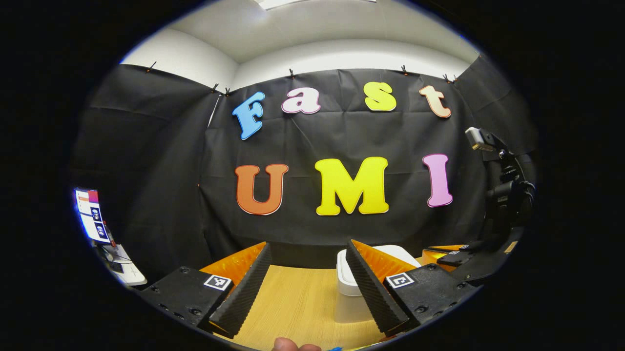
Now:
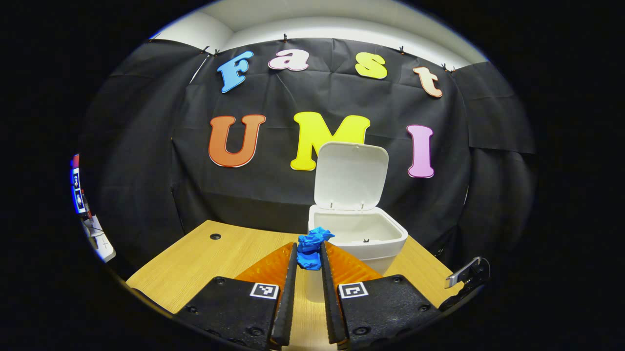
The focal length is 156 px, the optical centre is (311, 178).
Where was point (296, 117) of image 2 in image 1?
[317, 165]
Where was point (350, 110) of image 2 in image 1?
[367, 152]
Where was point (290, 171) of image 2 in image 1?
[317, 217]
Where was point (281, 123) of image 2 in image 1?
[304, 171]
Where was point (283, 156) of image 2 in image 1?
[308, 204]
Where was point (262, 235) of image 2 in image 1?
[293, 272]
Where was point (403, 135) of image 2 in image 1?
[419, 167]
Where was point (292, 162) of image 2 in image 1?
[317, 209]
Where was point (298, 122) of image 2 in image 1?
[319, 170]
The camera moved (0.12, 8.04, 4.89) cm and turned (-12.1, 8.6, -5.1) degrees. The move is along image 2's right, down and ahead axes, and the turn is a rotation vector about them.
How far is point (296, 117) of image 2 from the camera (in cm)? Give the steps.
In image 1: (317, 165)
Lens distortion: too large to triangulate
Depth by eye ~ 62.8 cm
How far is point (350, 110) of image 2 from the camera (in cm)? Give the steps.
In image 1: (367, 152)
Lens distortion: too large to triangulate
Depth by eye ~ 62.8 cm
